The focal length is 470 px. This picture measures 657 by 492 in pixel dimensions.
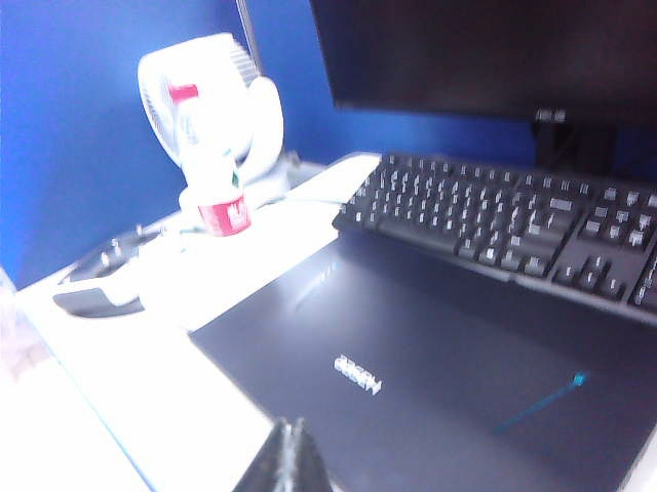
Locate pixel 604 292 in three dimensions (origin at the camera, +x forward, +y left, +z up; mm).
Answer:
(405, -233, -42)

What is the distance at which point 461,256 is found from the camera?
19.52 inches

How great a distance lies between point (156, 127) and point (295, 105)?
0.876 ft

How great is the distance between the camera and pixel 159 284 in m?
0.60

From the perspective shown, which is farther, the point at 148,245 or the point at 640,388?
the point at 148,245

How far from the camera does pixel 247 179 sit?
80.5 cm

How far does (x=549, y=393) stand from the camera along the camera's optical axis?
1.068 ft

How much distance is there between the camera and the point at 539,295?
40.8 cm

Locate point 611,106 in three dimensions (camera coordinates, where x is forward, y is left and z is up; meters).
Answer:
(0.414, -0.245, 0.123)

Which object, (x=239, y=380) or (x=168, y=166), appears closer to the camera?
(x=239, y=380)

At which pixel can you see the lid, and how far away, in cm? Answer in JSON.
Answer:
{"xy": [442, 379], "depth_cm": 35.4}

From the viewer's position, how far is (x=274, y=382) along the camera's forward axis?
38.8cm

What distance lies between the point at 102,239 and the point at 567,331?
30.53 inches

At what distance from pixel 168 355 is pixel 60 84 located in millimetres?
504

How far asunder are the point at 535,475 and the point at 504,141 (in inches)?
17.90

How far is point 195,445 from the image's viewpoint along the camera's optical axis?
1.282ft

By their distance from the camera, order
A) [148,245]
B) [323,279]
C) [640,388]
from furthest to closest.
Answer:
1. [148,245]
2. [323,279]
3. [640,388]

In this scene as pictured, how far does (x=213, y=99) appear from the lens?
0.71 m
